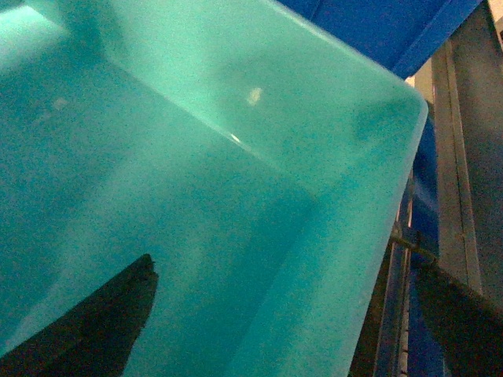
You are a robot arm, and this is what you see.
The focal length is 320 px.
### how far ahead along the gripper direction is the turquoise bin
0.141 m.

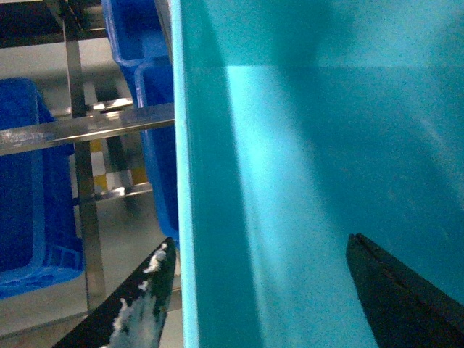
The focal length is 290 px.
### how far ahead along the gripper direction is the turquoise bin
0.150 m.

